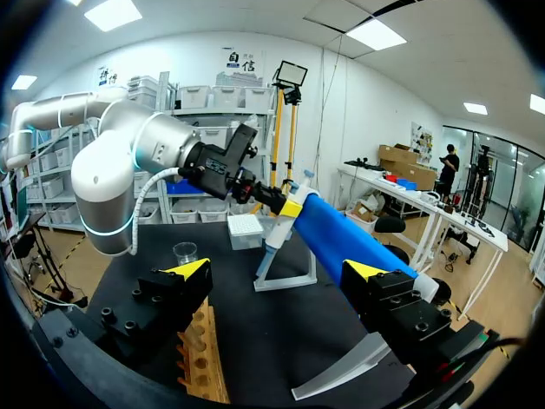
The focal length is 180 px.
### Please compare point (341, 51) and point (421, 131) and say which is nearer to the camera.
point (341, 51)

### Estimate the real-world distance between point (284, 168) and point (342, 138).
1.08 m

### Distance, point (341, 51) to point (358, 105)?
0.96 m

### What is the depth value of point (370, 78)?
2.30 m

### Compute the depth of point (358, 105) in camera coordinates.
2.44 m

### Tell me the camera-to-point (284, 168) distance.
2.45 m

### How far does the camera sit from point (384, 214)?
2.78 m

